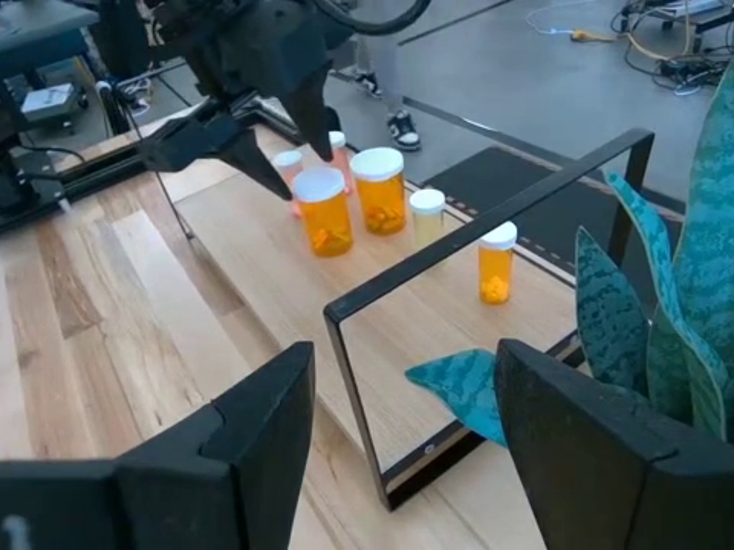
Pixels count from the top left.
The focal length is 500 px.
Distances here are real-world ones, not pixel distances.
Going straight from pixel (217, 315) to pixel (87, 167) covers 43.5 centimetres.
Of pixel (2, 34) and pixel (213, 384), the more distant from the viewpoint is pixel (2, 34).
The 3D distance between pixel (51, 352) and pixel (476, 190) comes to 185.8 centimetres.
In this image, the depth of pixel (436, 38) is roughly 365.8 centimetres.
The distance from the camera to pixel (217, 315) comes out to 47.1 centimetres.
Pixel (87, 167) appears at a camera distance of 73.8 centimetres.
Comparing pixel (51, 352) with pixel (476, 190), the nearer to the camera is pixel (51, 352).
